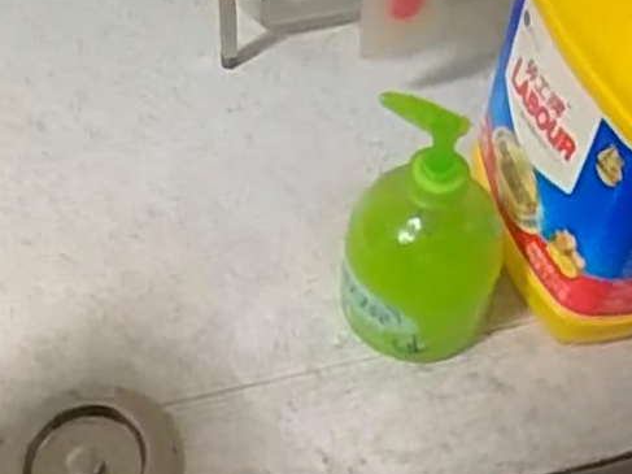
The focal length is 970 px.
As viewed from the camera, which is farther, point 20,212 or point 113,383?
point 20,212

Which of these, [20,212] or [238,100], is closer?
[20,212]

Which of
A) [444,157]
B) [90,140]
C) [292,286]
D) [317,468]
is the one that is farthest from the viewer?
[90,140]

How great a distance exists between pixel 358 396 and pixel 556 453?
108 mm

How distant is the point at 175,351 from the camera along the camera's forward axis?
557mm

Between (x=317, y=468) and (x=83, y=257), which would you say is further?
(x=83, y=257)

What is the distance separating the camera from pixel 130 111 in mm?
664

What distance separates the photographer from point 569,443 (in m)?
0.539

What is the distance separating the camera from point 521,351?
1.851 ft

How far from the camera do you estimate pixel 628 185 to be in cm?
44.7

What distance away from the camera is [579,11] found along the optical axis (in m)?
0.452

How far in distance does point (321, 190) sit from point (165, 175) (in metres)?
0.102

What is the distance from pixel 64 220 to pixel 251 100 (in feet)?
0.513

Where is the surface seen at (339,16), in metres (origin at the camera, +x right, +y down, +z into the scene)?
(0.017, -0.162, 0.703)

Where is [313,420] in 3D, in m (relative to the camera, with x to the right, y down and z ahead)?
(-0.002, 0.098, 0.536)

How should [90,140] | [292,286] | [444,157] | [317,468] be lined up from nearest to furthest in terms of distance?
[444,157], [317,468], [292,286], [90,140]

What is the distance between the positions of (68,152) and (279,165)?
142mm

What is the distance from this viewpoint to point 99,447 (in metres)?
0.511

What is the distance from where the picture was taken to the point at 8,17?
2.423 feet

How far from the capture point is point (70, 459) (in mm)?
506

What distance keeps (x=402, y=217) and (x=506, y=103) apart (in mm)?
94

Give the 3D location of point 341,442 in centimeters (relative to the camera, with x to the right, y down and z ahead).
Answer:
(1.3, 10.8, 53.0)

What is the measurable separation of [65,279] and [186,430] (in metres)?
0.122
